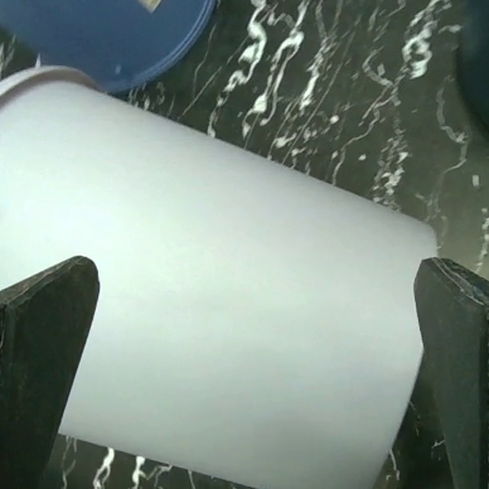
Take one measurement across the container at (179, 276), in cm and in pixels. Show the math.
True size ≈ 18.6 cm
Edges: (98, 443), (228, 144)
Size in the image = √((228 - 98)² + (443 - 144)²) = 326 px
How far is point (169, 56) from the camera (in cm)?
59.2
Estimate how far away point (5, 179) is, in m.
0.283
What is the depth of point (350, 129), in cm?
52.0
